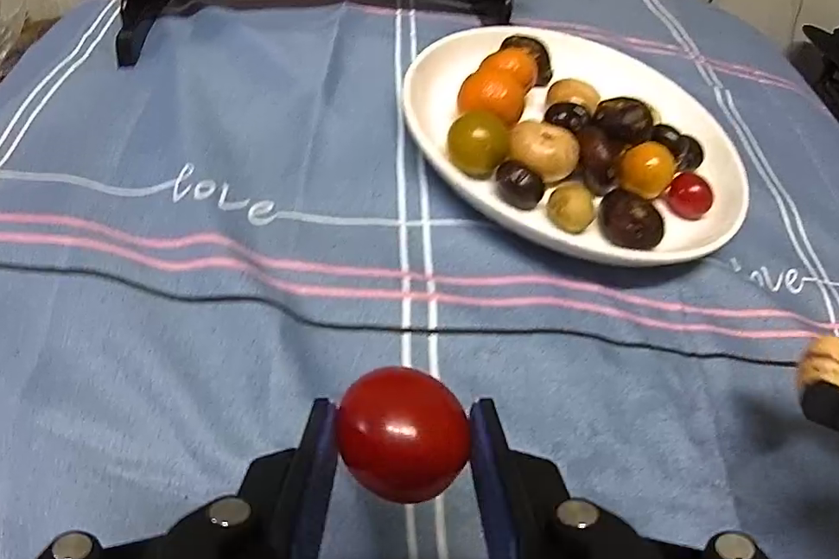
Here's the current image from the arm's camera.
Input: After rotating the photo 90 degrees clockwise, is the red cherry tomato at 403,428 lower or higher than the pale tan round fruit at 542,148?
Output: higher
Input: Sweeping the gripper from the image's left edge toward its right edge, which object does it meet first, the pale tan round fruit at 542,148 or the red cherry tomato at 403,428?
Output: the red cherry tomato
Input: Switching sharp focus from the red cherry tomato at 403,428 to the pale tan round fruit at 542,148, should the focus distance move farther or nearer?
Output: farther
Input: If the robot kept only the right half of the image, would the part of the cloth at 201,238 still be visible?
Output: no
